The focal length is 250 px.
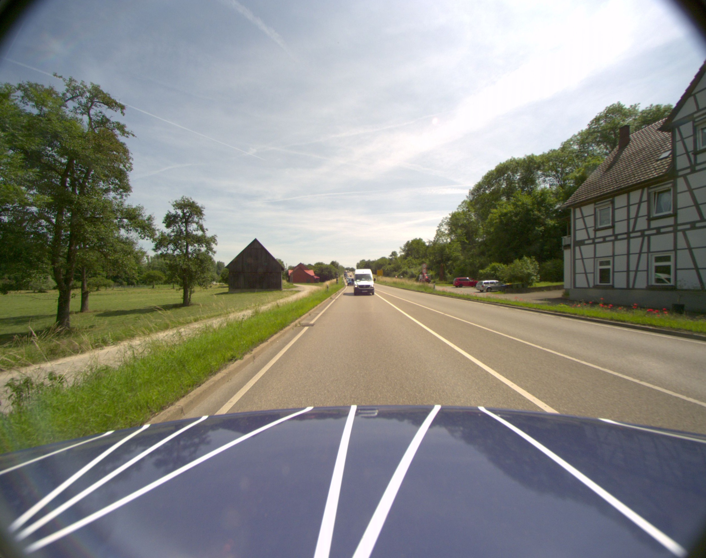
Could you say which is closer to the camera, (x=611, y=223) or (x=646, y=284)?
(x=646, y=284)

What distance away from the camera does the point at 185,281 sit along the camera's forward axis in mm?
26244

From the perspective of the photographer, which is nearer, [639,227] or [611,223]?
[639,227]

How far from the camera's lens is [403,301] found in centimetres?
1787

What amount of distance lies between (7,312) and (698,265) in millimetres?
58640

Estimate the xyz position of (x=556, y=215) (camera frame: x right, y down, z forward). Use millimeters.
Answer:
(34275, -11178, 42112)

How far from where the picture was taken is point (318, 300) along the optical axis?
16219 mm

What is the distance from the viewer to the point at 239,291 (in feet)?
162

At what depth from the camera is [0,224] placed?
38.3 feet

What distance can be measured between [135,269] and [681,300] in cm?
3234

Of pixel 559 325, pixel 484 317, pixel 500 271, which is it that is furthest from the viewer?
pixel 500 271

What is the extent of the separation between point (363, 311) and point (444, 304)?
6.02 m

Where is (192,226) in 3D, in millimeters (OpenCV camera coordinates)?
(-17066, -5816, 26203)

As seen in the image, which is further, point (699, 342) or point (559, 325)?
point (559, 325)

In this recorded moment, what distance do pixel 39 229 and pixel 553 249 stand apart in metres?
57.7

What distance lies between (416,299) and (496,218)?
4060 centimetres

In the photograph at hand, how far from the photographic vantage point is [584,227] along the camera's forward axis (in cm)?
1991

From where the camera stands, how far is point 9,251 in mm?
11786

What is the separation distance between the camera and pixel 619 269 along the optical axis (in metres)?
17.5

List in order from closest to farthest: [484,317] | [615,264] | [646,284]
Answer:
[484,317] < [646,284] < [615,264]

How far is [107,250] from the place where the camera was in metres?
13.5

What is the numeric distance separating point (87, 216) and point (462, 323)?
19.7 m

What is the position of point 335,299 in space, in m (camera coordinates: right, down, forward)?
(-1.58, 1.44, 20.67)
